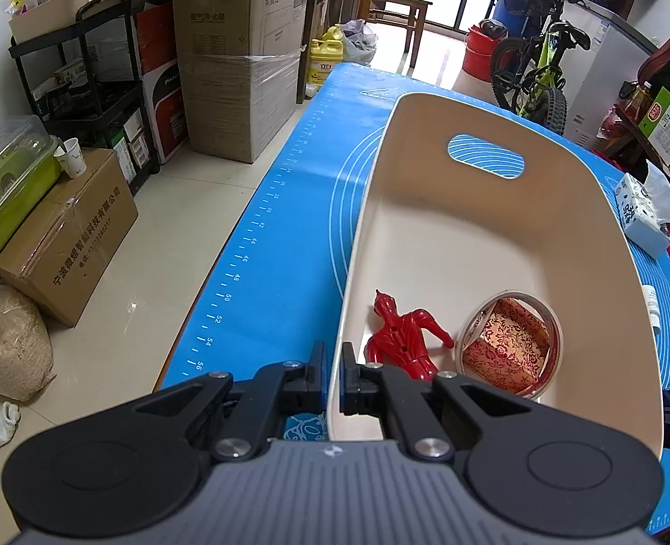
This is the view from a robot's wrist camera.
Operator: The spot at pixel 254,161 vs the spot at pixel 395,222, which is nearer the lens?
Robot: the spot at pixel 395,222
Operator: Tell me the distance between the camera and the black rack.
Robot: 56.3 centimeters
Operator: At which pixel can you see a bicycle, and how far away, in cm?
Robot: 538,71, 78.8 centimeters
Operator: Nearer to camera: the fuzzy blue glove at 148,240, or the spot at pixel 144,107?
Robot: can't see any fuzzy blue glove
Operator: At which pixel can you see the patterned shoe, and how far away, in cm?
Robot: no patterned shoe in view
